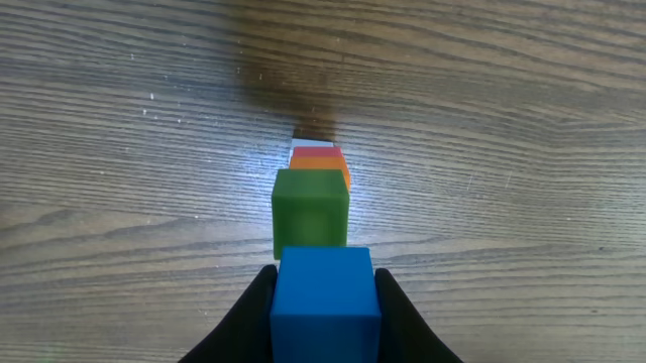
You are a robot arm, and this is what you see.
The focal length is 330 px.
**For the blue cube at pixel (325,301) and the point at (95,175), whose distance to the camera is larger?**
The point at (95,175).

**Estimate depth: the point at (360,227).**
23.0cm.

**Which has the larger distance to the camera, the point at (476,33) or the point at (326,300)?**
The point at (476,33).

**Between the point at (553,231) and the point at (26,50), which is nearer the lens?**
The point at (26,50).

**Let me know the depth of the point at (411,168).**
21.6cm.

